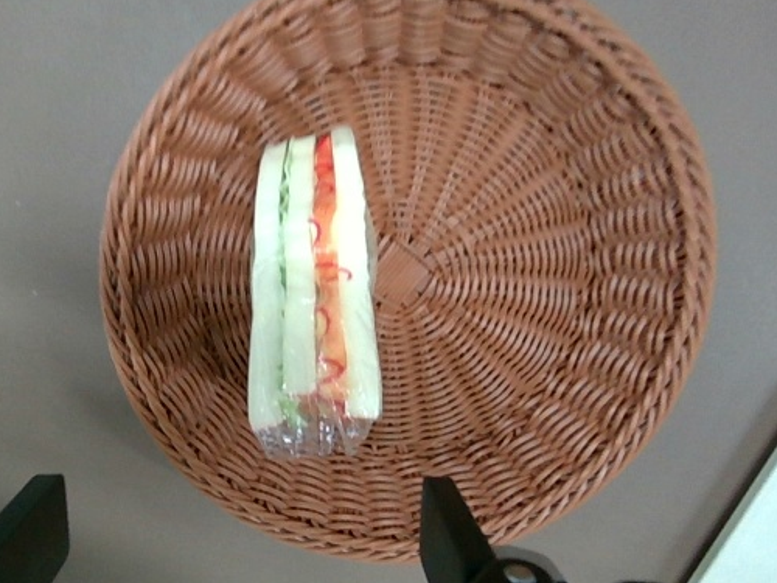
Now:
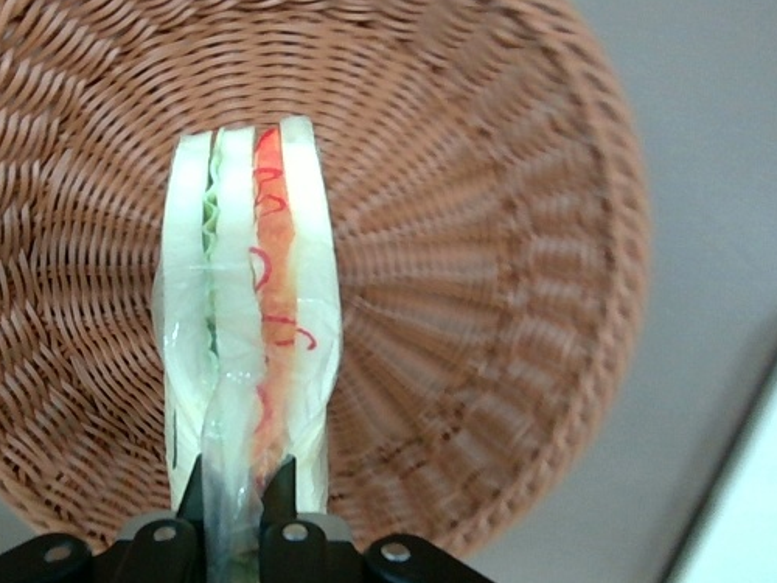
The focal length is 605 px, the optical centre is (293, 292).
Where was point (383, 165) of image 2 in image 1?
[498, 201]
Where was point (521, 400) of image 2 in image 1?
[585, 409]
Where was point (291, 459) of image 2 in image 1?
moved
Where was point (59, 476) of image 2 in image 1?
[196, 423]
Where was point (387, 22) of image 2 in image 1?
[516, 86]
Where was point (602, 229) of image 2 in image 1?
[675, 275]
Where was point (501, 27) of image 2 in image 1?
[615, 104]
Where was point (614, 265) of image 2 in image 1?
[683, 305]
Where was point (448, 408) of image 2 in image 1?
[519, 411]
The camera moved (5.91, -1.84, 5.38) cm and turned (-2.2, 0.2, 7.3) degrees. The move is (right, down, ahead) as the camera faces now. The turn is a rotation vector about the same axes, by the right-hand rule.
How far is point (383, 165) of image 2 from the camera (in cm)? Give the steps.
Match in image 1: (498, 201)
Lens distortion: small
Without the rotation = (498, 201) rotated by (2.2, -0.2, -7.3) degrees = (482, 152)
Shift in x = 482 − 383 = 99 px
Pixels from centre = 482 − 293 = 189 px
Depth = (focal length × move right − pixels from centre × move ahead) ÷ shift = (605 × 5.91 − 189 × 5.38) ÷ 99 = (3575.55 − 1016.82) ÷ 99 = 2558.73 ÷ 99 = 25.8 cm
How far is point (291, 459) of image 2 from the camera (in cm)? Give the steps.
Match in image 1: it moved, so can't triangulate
Depth by eye ≈ 14.7 cm
